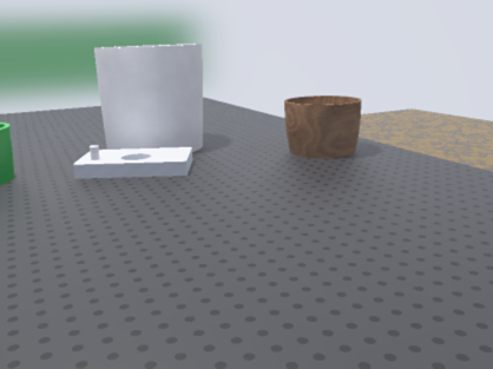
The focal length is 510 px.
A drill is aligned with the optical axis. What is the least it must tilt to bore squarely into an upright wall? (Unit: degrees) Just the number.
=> 16
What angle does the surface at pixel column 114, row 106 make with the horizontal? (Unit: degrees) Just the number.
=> 87
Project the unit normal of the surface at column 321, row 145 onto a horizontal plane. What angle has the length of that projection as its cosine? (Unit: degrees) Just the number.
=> 9
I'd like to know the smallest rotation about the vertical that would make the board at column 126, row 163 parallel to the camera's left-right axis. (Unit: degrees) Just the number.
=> 1
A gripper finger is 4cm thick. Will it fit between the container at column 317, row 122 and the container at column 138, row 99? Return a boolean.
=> true
